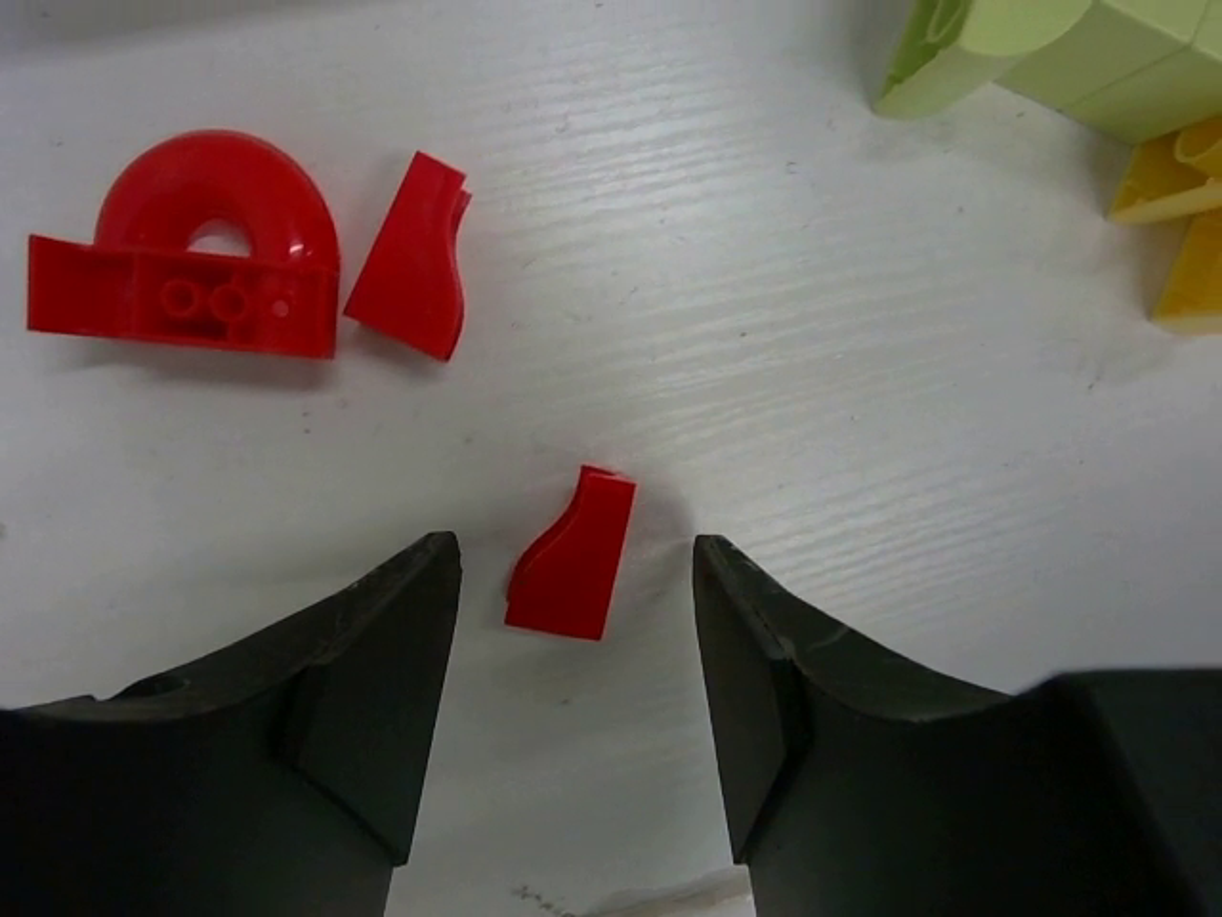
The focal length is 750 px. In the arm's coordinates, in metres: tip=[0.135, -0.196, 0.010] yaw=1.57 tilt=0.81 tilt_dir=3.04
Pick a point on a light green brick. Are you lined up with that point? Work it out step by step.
Light green brick: pixel (1121, 37)
Going straight down, the gripper lands at: (586, 550)
Error right in the picture ≈ 0.091 m
Error up in the picture ≈ 0.091 m
Picture right, in the arm's axes = (cos(yaw), sin(yaw)) = (cos(1.57), sin(1.57)) = (0.001, 1.000)
Picture up, in the arm's axes = (-sin(yaw), cos(yaw)) = (-1.000, 0.001)
Move = error right × picture right + error up × picture up = 0.091 × (0.001, 1.000) + 0.091 × (-1.000, 0.001) = (-0.091, 0.091) m
New position = tip + move = (0.135, -0.196) + (-0.091, 0.091) = (0.044, -0.105) m
Distance to move = √((-0.091)² + 0.091²) = 0.129 m
Lined up (within 0.02 m)? 0.129 ≥ 0.02, so no
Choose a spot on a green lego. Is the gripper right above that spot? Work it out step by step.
Green lego: pixel (961, 42)
Going straight down, the gripper lands at: (586, 550)
Error right in the picture ≈ 0.061 m
Error up in the picture ≈ 0.088 m
Picture right, in the arm's axes = (cos(yaw), sin(yaw)) = (cos(1.57), sin(1.57)) = (0.001, 1.000)
Picture up, in the arm's axes = (-sin(yaw), cos(yaw)) = (-1.000, 0.001)
Move = error right × picture right + error up × picture up = 0.061 × (0.001, 1.000) + 0.088 × (-1.000, 0.001) = (-0.088, 0.061) m
New position = tip + move = (0.135, -0.196) + (-0.088, 0.061) = (0.047, -0.135) m
Distance to move = √((-0.088)² + 0.061²) = 0.107 m
Lined up (within 0.02 m)? 0.107 ≥ 0.02, so no
